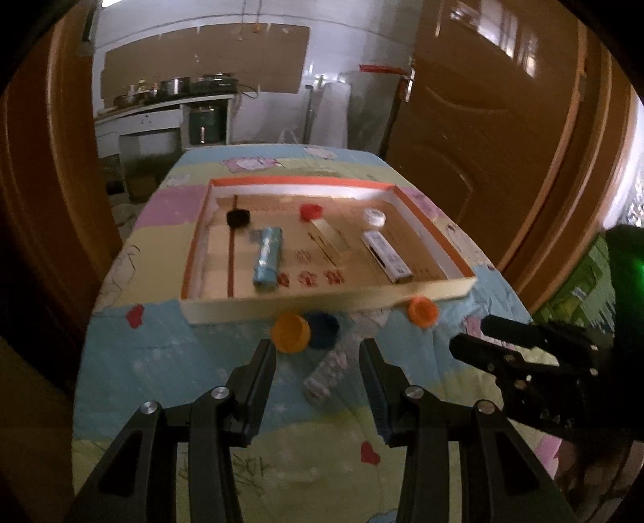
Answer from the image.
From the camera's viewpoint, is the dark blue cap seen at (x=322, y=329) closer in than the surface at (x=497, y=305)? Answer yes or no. yes
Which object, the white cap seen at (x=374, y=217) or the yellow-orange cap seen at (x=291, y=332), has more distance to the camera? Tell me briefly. The white cap, I'd say.
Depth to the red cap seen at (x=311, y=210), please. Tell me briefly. Close to 0.305 m.
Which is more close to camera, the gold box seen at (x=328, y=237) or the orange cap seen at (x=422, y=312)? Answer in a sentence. The orange cap is closer to the camera.
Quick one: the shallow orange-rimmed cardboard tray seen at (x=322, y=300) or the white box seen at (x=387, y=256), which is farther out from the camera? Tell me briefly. Looks like the white box.
